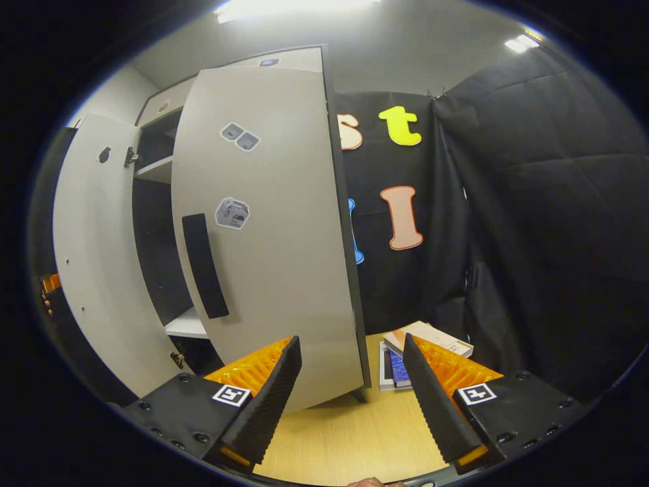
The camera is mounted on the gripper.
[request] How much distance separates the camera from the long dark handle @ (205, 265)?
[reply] Close to 10.2 inches.
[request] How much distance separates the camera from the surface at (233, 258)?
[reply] Close to 11.9 inches.
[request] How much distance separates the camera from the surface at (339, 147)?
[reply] Close to 13.3 inches.
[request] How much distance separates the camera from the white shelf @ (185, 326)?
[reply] Close to 16.1 inches.
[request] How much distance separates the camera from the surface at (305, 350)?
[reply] Close to 13.9 inches.
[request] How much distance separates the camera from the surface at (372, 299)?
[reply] Close to 34.7 inches.
